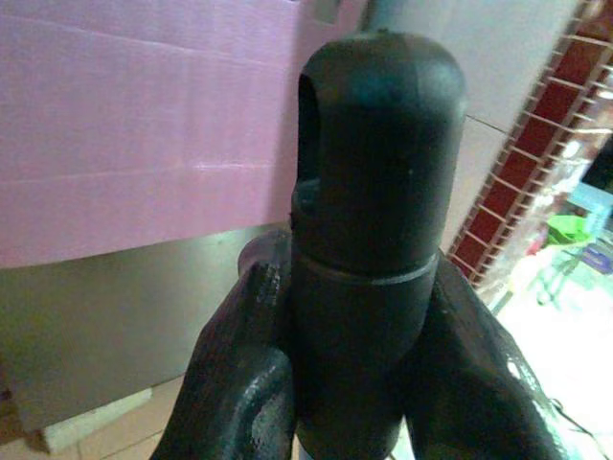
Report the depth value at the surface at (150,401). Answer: That's 87.3 cm.
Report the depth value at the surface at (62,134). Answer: That's 45.7 cm.
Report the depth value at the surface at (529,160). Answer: That's 55.4 cm.
